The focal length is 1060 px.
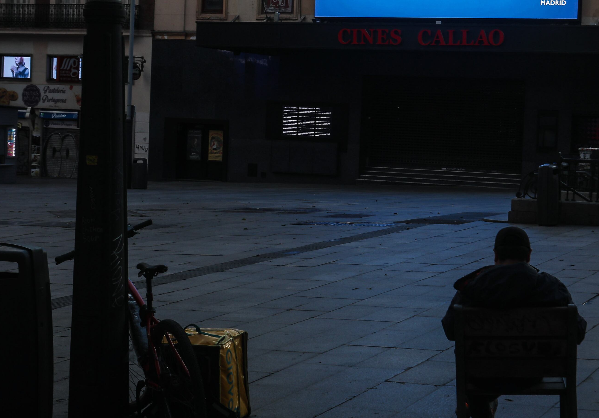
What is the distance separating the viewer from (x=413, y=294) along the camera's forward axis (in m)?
10.9

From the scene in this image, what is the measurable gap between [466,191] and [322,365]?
26462mm

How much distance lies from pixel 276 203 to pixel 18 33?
21092 millimetres

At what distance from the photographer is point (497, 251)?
5.25m

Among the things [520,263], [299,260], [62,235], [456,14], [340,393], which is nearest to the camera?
[520,263]

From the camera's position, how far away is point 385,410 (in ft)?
21.0

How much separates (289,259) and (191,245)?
226cm

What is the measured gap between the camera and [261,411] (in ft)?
21.2

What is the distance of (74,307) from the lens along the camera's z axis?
592 cm

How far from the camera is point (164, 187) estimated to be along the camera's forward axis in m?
34.0

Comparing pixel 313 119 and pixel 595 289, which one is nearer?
pixel 595 289

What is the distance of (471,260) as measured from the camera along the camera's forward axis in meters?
13.9

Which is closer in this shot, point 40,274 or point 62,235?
point 40,274

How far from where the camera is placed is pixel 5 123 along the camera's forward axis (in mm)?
36103

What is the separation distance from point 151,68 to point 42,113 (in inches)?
231

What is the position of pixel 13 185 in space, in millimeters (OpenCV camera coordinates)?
(-9045, -783, 34890)

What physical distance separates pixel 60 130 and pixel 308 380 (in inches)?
1455

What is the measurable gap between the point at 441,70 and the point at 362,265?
23.1 metres

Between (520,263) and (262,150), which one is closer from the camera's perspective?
(520,263)

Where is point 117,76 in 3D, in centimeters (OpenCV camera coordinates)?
(-97, -71, 579)

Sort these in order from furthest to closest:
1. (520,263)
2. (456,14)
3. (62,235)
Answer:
(456,14)
(62,235)
(520,263)

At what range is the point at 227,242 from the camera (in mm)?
15940

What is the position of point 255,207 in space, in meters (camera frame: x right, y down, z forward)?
(-0.97, -0.05, 24.20)
